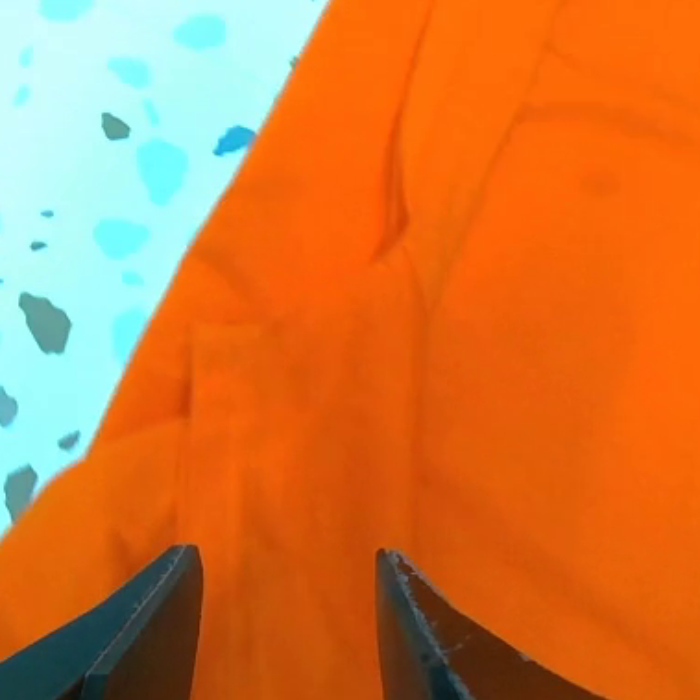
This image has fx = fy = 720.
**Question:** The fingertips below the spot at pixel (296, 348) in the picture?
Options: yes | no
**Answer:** yes

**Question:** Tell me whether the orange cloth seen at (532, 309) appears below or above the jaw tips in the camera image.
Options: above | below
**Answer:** above

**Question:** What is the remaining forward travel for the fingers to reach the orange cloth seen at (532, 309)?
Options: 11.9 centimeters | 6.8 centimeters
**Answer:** 11.9 centimeters

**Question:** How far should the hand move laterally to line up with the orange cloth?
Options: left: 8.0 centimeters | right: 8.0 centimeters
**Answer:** right: 8.0 centimeters

